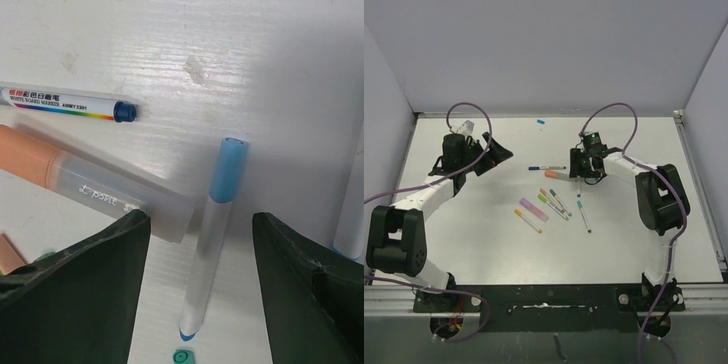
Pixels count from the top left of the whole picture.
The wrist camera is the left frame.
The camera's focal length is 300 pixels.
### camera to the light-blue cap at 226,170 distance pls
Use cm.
about 14.4 cm

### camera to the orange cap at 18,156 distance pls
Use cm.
about 15.6 cm

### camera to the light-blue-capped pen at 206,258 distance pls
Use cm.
about 16.5 cm

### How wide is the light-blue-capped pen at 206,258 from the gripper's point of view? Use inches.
about 0.5 in

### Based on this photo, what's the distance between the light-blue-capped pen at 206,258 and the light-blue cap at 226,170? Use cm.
about 5.3 cm

